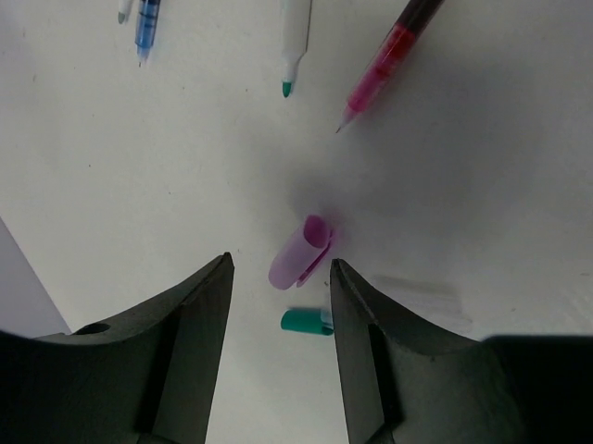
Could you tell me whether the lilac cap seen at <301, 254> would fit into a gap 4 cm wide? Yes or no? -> Yes
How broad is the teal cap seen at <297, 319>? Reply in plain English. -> Looks like 1.3 cm.
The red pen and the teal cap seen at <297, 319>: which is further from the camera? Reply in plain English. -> The teal cap is deeper.
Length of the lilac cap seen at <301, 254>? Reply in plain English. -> It's about 4.3 cm long.
